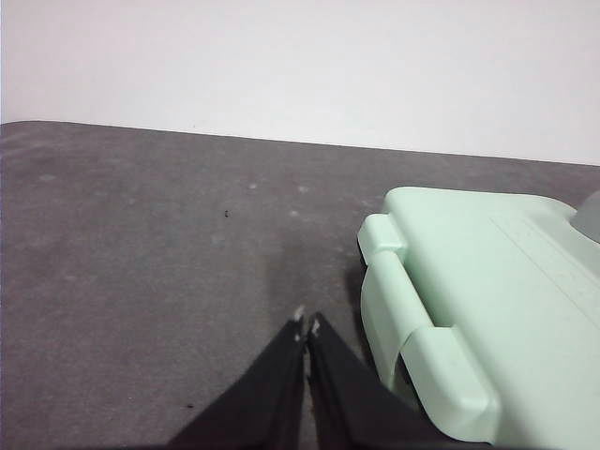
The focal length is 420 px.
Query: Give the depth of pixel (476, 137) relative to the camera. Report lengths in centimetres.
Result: Estimated at 75.1 centimetres.
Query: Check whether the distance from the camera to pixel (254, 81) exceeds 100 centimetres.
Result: no
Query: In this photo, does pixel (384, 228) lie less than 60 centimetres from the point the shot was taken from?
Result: yes
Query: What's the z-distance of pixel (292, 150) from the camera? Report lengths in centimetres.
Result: Depth: 67.6 centimetres.
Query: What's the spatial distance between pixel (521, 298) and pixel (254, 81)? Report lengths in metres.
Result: approx 0.546 metres
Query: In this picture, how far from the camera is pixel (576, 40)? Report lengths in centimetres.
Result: Around 68.0 centimetres.
